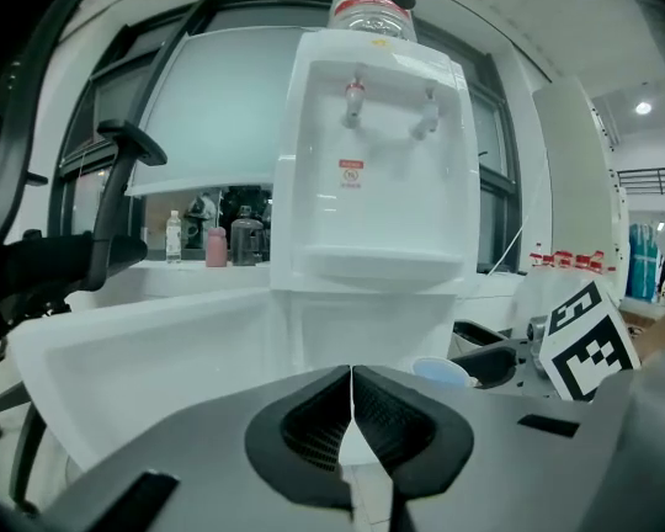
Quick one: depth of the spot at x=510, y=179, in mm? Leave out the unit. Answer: 954
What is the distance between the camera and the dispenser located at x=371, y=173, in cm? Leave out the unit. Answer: 24.4
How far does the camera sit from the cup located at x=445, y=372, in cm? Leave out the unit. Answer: 18.7
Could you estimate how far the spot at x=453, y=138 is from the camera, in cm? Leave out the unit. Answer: 22.7
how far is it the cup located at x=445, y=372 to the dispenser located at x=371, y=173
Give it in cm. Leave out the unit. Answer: 28.5
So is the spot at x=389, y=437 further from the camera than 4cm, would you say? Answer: Yes
